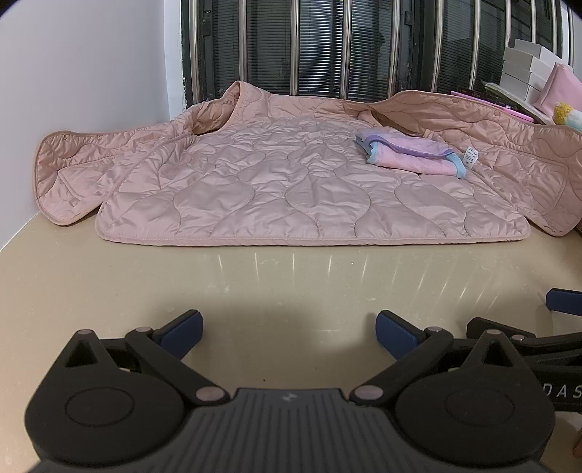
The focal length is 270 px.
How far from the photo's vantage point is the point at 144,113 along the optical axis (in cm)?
59.2

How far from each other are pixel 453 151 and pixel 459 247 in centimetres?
20.6

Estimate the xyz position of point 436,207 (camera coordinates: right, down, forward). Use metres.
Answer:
(0.152, -0.043, 0.254)

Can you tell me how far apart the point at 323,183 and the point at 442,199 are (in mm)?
143

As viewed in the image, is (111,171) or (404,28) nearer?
(111,171)

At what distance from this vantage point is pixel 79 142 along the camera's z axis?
1.173 ft

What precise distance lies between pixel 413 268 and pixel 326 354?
0.10 metres

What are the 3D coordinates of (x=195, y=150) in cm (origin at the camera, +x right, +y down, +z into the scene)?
(-15.0, -15.2, 39.0)

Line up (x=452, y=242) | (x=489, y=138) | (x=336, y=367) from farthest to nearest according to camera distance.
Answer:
(x=489, y=138) > (x=452, y=242) > (x=336, y=367)

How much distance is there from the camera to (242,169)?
32.6cm

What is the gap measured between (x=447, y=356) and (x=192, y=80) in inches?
30.71

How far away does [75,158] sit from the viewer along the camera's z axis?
35.0cm

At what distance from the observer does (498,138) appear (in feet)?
1.34

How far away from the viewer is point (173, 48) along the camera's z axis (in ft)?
1.98

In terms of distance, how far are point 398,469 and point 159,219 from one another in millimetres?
249

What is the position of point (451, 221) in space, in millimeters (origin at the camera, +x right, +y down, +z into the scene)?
(161, -27, 237)

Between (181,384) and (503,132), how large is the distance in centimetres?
64.1

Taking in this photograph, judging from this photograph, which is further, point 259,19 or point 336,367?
point 259,19

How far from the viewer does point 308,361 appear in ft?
0.45

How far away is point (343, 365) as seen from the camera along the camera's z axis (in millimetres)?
136

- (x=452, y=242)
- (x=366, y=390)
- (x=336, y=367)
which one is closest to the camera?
(x=366, y=390)

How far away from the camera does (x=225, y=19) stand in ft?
1.79

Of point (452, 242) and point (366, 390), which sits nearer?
point (366, 390)
